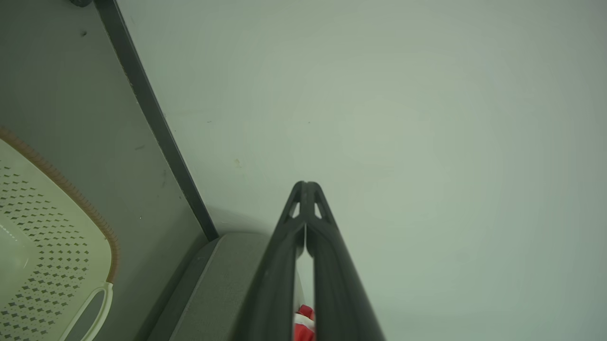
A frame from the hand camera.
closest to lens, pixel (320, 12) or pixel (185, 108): pixel (320, 12)
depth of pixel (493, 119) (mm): 485
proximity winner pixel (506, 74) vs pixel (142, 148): pixel (506, 74)
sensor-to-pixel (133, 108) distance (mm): 522
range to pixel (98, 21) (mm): 425
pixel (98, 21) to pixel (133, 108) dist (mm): 186
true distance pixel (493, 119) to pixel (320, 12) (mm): 438
